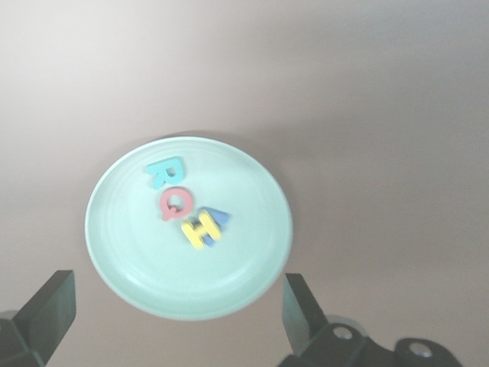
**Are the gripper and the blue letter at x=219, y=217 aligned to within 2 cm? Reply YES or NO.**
NO

